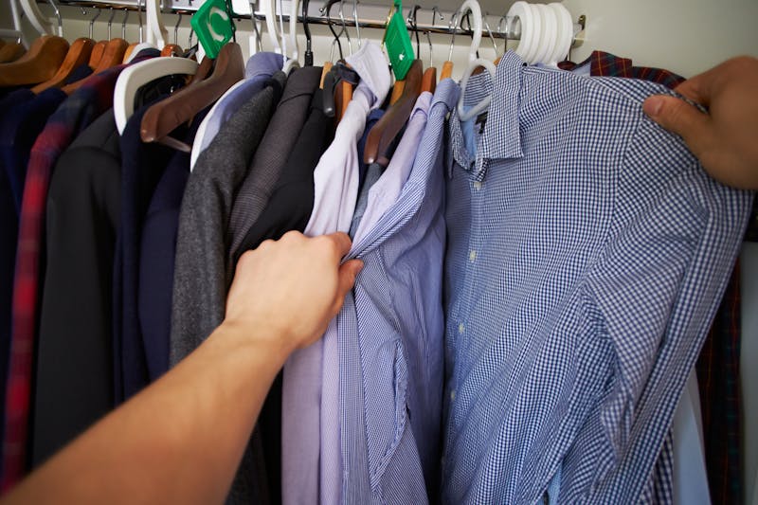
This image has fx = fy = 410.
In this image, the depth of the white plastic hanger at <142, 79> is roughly 51.7cm.
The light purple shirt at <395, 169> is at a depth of 52.8cm.
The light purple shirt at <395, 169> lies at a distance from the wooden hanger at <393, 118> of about 7.1cm.
